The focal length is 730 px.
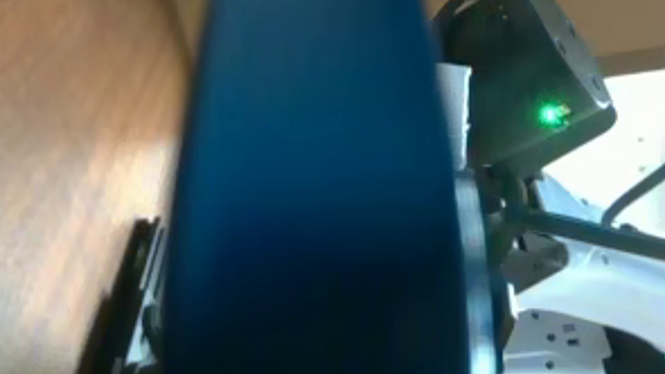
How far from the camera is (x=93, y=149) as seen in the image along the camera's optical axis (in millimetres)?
597

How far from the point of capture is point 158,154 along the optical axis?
75.5 cm

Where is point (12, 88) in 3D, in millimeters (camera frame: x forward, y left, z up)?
(482, 215, 66)

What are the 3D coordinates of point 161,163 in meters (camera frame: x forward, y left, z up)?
(0.760, 0.178, 0.026)

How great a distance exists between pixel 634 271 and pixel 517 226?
0.100 m

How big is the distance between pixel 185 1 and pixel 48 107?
0.414m

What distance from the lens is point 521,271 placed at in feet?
1.110

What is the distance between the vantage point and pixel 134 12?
29.29 inches

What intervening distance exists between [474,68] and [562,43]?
0.031 meters

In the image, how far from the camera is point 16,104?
0.487 metres

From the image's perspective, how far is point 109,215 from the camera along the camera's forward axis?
61.1 cm

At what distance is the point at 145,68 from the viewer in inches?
29.62

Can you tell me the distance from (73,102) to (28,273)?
0.155 m

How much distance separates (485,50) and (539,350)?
0.294m

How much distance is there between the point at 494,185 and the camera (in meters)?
0.291

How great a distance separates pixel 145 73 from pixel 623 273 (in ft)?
1.737

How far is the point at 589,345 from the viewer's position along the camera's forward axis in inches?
19.48

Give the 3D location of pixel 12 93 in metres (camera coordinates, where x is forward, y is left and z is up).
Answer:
(0.481, 0.214, 0.063)
